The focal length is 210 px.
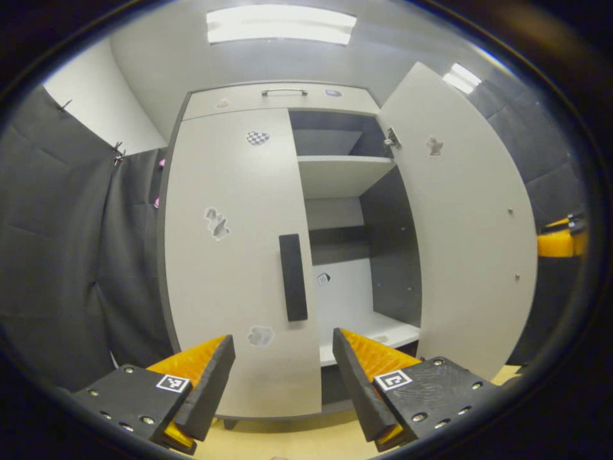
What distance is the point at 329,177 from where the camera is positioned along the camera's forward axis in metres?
0.491

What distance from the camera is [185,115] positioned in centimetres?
38.9

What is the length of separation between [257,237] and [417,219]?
1.114 feet

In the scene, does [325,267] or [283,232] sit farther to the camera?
[325,267]

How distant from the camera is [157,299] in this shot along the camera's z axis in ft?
2.433

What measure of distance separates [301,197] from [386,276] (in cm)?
38.6

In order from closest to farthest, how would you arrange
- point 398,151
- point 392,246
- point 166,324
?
point 166,324, point 398,151, point 392,246

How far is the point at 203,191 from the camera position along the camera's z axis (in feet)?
1.120

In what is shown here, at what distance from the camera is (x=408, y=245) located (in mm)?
453

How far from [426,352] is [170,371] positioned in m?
0.497

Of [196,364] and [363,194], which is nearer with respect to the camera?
[196,364]

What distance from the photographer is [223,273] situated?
1.020 feet

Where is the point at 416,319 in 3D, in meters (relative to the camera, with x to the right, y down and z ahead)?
(0.282, 0.247, 0.414)

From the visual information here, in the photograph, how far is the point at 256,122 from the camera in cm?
39.9

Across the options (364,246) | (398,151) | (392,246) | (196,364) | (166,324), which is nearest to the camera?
(196,364)

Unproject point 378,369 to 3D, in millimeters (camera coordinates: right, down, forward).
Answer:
(43, 85, 82)

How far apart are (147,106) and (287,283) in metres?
2.739

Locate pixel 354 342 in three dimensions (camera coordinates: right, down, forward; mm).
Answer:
(37, 89, 122)

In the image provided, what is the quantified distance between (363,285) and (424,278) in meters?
0.269

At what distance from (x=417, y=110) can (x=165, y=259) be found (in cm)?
60.3

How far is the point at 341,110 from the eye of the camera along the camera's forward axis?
45.1cm

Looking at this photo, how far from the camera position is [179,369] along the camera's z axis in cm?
7.1

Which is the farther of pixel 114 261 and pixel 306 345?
pixel 114 261
